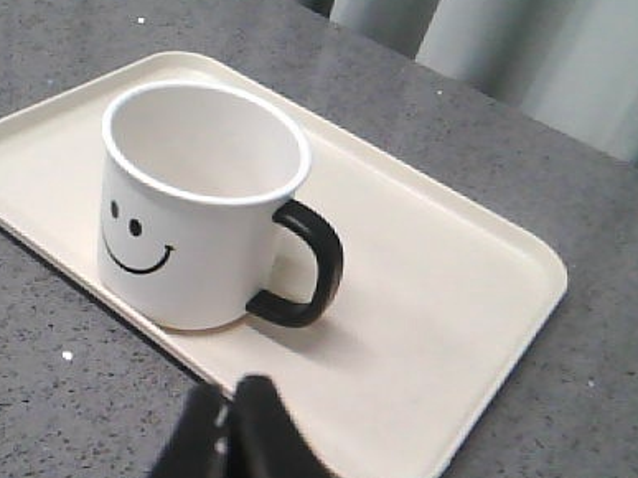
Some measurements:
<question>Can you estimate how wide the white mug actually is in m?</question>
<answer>0.089 meters</answer>
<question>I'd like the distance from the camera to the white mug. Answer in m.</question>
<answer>0.413 meters</answer>
